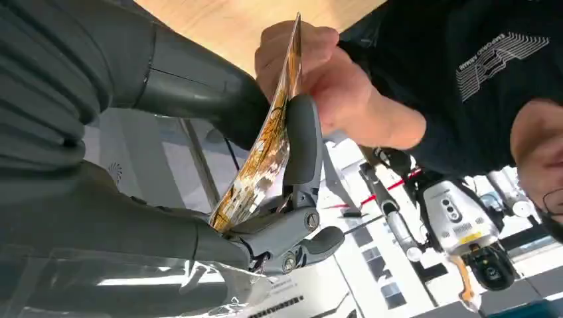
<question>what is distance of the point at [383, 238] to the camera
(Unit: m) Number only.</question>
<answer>4.80</answer>
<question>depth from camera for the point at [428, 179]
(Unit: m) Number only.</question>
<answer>1.66</answer>
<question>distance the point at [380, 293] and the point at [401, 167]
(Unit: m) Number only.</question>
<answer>3.82</answer>
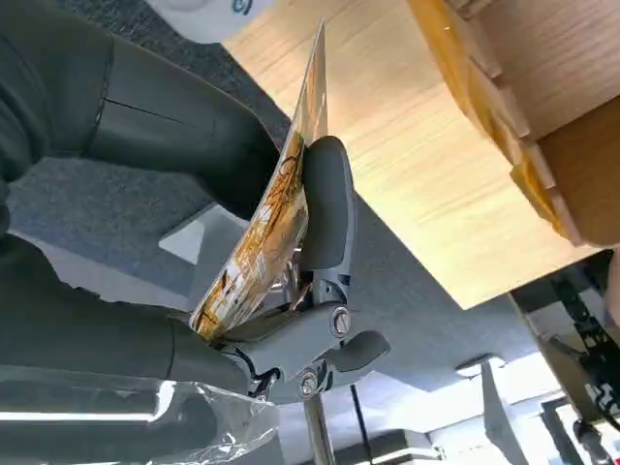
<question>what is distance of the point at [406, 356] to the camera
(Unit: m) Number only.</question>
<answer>2.82</answer>
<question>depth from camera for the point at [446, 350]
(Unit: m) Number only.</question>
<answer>2.89</answer>
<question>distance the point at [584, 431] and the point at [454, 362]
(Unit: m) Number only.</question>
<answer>1.61</answer>
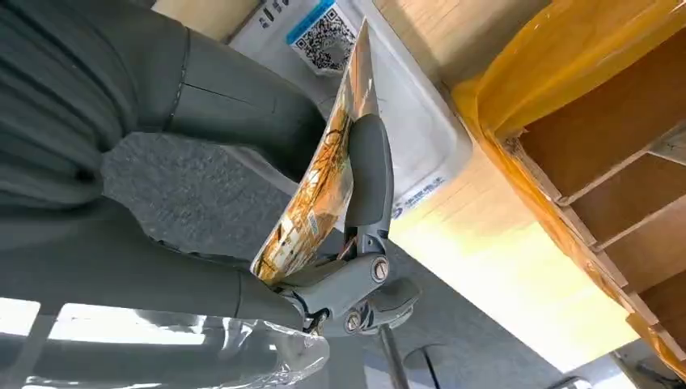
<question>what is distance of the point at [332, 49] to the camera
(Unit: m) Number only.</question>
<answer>0.13</answer>
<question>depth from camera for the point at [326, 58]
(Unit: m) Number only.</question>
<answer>0.13</answer>
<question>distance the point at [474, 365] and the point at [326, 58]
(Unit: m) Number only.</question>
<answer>2.55</answer>
